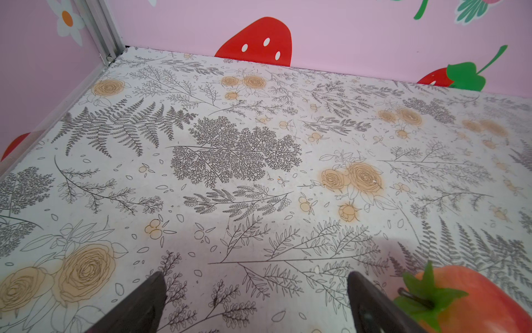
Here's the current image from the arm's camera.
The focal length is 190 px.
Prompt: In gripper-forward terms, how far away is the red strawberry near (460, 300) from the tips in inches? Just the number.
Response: 0.2

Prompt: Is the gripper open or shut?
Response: The gripper is open.

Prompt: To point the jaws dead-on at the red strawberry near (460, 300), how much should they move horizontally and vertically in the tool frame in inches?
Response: right: 4.9, down: 1.0

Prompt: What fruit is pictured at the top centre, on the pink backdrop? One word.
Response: Strawberry

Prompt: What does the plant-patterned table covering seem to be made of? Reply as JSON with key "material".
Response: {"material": "fabric"}

